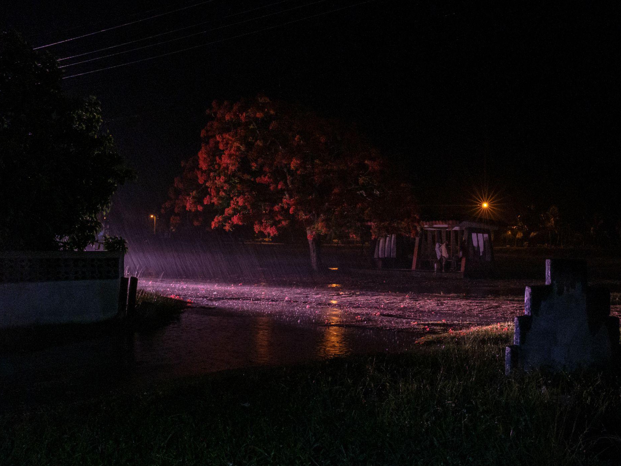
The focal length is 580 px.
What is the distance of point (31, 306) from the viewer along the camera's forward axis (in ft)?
35.5

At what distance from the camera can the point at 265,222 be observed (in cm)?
2727

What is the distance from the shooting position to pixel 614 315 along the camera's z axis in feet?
45.6

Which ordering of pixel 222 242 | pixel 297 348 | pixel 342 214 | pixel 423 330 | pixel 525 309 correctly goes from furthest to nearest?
pixel 222 242 → pixel 342 214 → pixel 423 330 → pixel 297 348 → pixel 525 309

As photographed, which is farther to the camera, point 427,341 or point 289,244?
point 289,244

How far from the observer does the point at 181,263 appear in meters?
41.2

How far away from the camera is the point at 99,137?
1281cm

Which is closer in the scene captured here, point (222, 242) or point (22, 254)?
point (22, 254)

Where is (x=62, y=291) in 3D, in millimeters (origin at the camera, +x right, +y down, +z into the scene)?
(-4791, 1129, 11276)

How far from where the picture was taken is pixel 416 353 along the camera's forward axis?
8.59 m

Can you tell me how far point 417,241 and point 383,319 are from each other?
59.0 feet

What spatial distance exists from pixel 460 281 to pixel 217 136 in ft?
42.1

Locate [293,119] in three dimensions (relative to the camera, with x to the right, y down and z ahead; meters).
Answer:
(-0.77, -5.03, 25.71)

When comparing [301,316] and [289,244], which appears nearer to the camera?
[301,316]

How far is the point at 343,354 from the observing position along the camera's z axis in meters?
9.28

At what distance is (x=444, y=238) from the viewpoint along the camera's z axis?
31.9 metres

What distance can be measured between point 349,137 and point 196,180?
349 inches

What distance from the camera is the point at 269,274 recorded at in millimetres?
30524

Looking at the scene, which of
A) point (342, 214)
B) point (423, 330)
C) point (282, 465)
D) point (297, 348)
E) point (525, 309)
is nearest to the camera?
point (282, 465)

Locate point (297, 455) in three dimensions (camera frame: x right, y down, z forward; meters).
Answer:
(-0.10, 1.73, 4.51)

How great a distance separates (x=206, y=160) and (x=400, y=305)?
47.2 feet

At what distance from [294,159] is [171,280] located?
8.24 m

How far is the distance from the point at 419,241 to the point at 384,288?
9353mm
